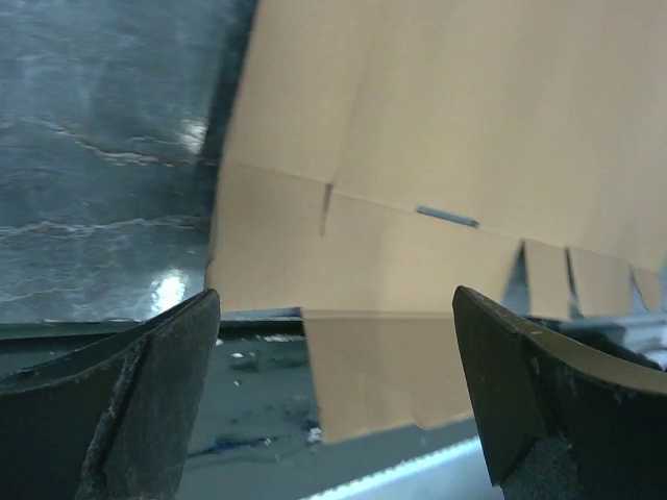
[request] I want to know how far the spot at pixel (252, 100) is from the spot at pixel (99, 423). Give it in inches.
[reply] 5
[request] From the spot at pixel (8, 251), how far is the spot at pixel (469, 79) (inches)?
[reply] 9
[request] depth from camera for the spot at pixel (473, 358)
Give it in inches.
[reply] 5
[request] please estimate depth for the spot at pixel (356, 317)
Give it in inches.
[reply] 9
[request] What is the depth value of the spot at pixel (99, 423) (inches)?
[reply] 3
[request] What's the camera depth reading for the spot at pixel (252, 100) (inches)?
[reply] 6
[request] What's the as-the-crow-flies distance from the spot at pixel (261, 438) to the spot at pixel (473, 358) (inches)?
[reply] 5
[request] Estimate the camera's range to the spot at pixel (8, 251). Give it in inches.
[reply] 5
